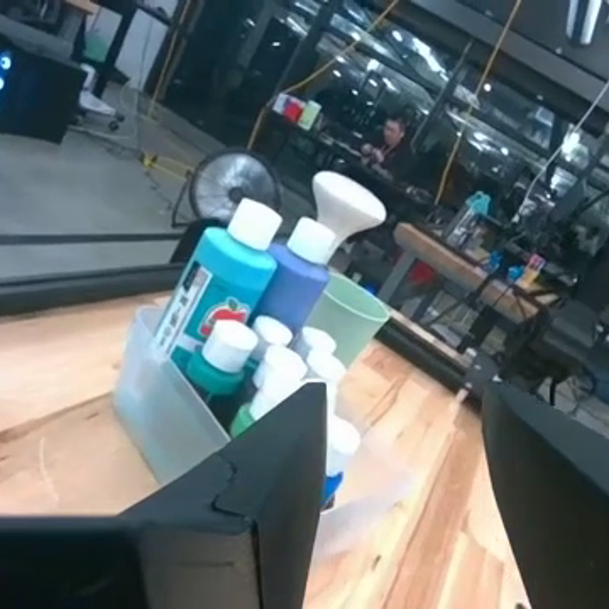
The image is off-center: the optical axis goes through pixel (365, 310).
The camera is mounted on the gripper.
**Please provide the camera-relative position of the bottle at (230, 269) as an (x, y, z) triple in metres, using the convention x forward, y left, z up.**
(0.325, 0.079, 0.024)

